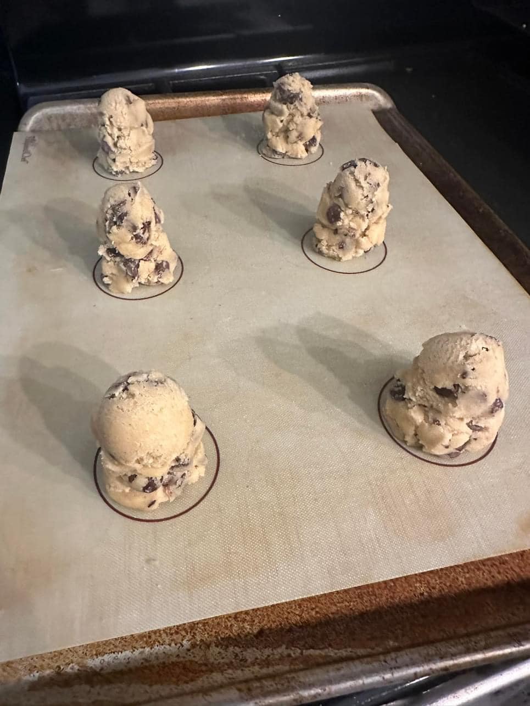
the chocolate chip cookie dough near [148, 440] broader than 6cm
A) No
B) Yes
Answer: A
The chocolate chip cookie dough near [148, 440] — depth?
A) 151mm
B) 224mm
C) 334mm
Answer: C
